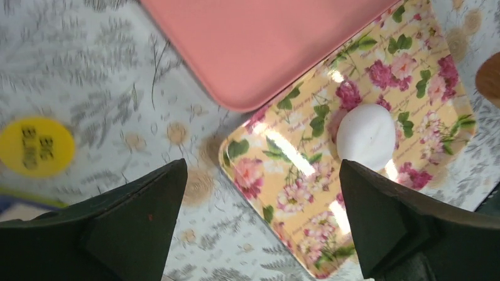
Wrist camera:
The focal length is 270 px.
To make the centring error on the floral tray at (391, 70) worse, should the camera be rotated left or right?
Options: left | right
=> left
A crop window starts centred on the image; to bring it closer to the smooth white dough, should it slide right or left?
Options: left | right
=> right
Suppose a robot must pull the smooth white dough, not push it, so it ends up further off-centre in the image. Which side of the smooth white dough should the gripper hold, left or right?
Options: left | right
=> right
